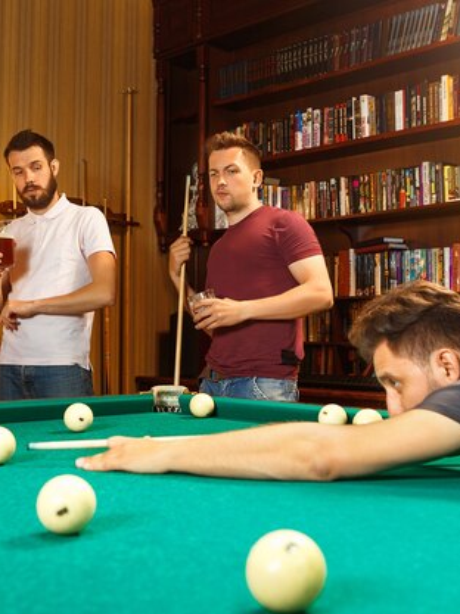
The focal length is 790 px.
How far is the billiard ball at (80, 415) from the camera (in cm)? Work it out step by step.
Opposite edges: (62, 417), (93, 417)
True size ≈ 7.9 cm
Apparent size = 93 - 62 = 31 px
Depth = focal length * true size / apparent size = 790 * 7.9 / 31 = 201.3 cm
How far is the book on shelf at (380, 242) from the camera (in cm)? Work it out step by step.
Opposite edges: (356, 244), (406, 243)
True size ≈ 28.1 cm
Apparent size = sqrt((406 - 356)^2 + (244 - 243)^2) = 50 px
Depth = focal length * true size / apparent size = 790 * 28.1 / 50 = 444.0 cm
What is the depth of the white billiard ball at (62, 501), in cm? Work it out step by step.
Opposite edges: (65, 473), (65, 535)
True size ≈ 8.0 cm
Apparent size = 535 - 473 = 62 px
Depth = focal length * true size / apparent size = 790 * 8.0 / 62 = 101.9 cm
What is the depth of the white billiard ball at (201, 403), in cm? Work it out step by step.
Opposite edges: (188, 405), (215, 405)
True size ≈ 8.0 cm
Apparent size = 215 - 188 = 27 px
Depth = focal length * true size / apparent size = 790 * 8.0 / 27 = 234.1 cm
